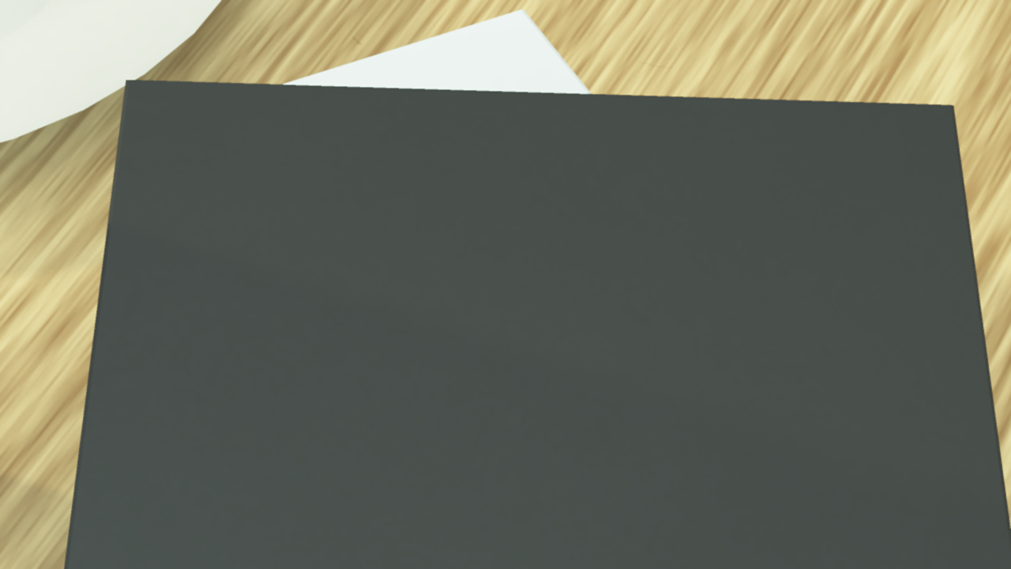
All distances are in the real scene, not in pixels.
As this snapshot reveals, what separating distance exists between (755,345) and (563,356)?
37 millimetres

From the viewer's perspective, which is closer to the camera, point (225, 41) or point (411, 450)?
point (411, 450)

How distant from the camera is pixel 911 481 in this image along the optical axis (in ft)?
2.066

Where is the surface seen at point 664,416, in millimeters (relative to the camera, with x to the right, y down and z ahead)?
(30, 25, 639)

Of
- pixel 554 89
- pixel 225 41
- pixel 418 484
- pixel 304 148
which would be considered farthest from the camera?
pixel 225 41

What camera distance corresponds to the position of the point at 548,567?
612mm

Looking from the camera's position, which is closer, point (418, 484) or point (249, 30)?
point (418, 484)

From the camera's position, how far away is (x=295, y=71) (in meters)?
0.836

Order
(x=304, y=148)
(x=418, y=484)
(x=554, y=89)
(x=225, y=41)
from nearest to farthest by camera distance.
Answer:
(x=418, y=484), (x=304, y=148), (x=554, y=89), (x=225, y=41)

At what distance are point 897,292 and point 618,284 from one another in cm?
5.4

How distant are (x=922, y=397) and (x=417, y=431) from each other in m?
0.096

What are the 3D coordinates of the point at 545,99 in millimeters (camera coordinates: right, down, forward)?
(8, -38, 702)

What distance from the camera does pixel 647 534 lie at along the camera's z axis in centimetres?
61.8

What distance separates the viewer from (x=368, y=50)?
2.765 ft

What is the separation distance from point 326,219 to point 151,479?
0.076 metres

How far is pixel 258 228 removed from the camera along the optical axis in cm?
67.1

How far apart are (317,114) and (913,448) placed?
14.5 centimetres

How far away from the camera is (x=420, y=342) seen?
65.1cm

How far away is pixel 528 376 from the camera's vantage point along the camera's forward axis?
645mm

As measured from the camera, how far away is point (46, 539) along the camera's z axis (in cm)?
72.6

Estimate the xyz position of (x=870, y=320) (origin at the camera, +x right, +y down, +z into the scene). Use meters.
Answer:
(0.071, 0.007, 0.659)

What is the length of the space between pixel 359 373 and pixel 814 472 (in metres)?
0.088

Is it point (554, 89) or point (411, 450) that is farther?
point (554, 89)
